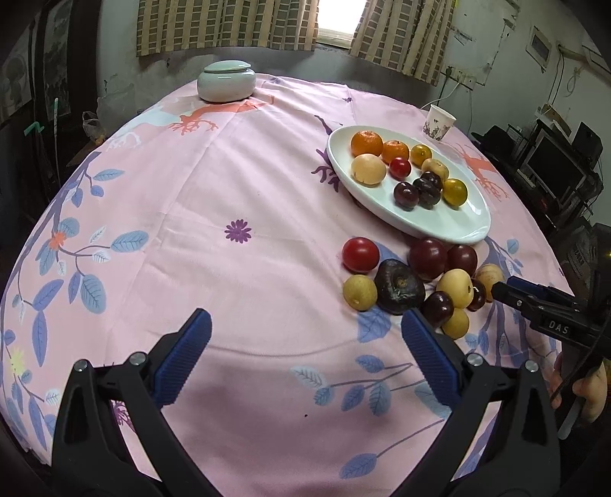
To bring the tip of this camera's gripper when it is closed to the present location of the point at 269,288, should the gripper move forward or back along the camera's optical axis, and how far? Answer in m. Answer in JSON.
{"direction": "forward", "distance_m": 0.049}

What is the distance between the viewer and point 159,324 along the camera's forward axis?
142 mm

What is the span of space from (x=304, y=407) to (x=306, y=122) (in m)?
0.426

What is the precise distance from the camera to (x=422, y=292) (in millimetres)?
176

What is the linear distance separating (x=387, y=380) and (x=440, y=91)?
1.407 meters

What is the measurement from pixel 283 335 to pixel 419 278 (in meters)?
0.124

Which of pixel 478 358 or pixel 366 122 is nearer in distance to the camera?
pixel 478 358

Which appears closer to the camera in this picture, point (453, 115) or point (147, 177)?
point (147, 177)

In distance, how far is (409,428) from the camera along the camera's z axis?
0.385ft

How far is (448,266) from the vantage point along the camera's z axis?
0.205 metres

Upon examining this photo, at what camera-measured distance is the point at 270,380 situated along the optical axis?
0.447ft

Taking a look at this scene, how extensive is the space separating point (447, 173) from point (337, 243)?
0.235 meters

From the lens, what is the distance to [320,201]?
0.257m

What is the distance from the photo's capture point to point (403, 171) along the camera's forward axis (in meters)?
0.294

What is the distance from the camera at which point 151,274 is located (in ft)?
0.542

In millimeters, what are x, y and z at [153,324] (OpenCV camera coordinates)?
(-113, 61, 140)

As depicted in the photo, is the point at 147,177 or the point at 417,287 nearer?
the point at 417,287

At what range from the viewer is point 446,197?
0.946 ft

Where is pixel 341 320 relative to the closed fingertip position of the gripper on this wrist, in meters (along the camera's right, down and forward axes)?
(0.028, 0.025, 0.041)

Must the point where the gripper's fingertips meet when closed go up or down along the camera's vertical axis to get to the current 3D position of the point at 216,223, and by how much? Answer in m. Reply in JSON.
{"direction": "up", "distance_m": 0.053}

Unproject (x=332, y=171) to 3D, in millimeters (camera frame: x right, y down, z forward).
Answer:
(34, -91, 288)

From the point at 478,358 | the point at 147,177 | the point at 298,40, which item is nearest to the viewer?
the point at 478,358

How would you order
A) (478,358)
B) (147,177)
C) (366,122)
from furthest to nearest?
(366,122), (147,177), (478,358)

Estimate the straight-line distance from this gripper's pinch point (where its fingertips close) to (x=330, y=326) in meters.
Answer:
0.049

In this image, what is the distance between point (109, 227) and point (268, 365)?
0.681 ft

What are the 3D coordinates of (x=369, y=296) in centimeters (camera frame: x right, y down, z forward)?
(4.9, 4.1, 17.0)

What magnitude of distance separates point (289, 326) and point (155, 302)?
0.107 metres
